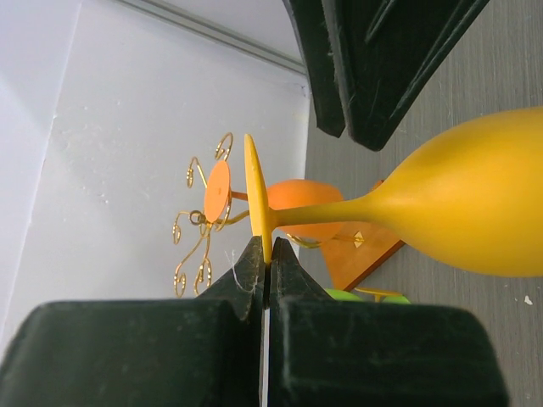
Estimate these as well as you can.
From where the camera is, is point (299, 158) the more distant one compared to point (317, 331)? Write 1 for yes and 0 for no. Answer: 1
Need depth of point (14, 86) from the camera. Tell me briefly. Answer: The distance from the camera to point (14, 86) is 24.9 inches.
Point (168, 86) is how far from point (14, 86)? Tell me briefly. Answer: The 3D distance between point (14, 86) and point (168, 86) comes to 11.5 inches.
What's the distance between point (128, 262) and point (299, 158)? Answer in a sentence. Answer: Measured in 3D, the distance from point (128, 262) to point (299, 158) is 19.6 inches.
In terms of distance to the camera, which is greater: point (527, 252) or point (168, 86)? Answer in a sentence. Answer: Between point (527, 252) and point (168, 86), the object deeper in the scene is point (168, 86).
